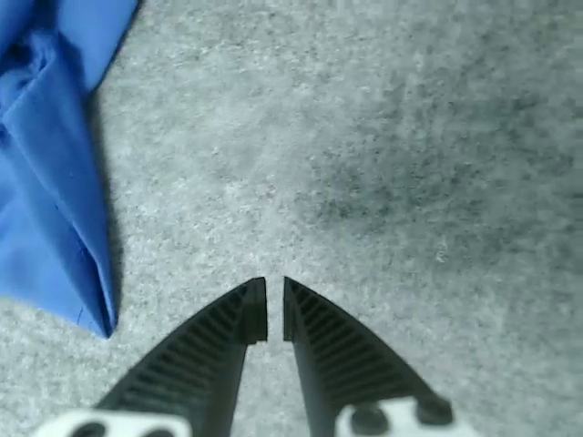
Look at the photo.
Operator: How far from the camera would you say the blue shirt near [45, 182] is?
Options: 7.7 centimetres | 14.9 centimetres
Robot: 14.9 centimetres
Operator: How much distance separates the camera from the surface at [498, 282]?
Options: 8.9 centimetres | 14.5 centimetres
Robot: 14.5 centimetres
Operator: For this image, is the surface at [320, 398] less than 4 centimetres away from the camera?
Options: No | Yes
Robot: No
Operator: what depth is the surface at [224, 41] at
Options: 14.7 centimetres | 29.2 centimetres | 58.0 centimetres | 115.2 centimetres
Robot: 14.7 centimetres
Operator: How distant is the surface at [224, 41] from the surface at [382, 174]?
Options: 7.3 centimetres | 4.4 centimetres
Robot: 7.3 centimetres
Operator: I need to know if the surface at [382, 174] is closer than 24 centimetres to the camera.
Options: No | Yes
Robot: Yes
